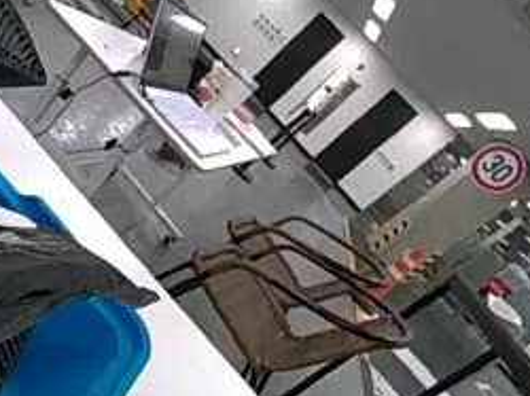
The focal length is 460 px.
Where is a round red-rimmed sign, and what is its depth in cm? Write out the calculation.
Pixel: (499, 162)
Edge pixels: (481, 149), (517, 185)
Size in the image = √((517 - 481)² + (185 - 149)²) = 51 px
Physical size ≈ 47.5 cm
Distance = focal length × physical size / size in the image = 460 × 47.5 / 51 = 428.4 cm
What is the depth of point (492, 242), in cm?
889.4
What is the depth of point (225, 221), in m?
3.314
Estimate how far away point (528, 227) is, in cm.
879.2
